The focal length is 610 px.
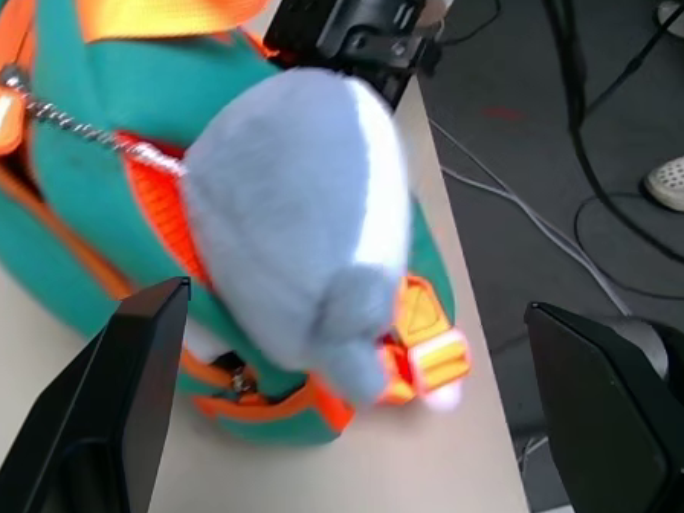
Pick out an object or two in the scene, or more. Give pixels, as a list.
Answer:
- chain (96, 135)

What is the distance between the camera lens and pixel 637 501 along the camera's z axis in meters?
0.085

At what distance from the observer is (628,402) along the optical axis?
0.296 feet

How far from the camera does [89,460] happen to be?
0.075 m

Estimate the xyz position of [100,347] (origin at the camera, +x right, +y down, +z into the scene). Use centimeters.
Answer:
(-3.8, 1.4, 9.2)

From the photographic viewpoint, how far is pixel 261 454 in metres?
0.370

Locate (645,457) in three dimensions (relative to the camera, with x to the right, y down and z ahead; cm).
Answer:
(4.2, 2.8, 8.4)

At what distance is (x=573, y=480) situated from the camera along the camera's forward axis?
0.346ft

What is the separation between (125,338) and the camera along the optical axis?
9.6cm

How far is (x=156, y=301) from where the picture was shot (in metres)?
0.108

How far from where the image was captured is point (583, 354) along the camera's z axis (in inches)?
4.16
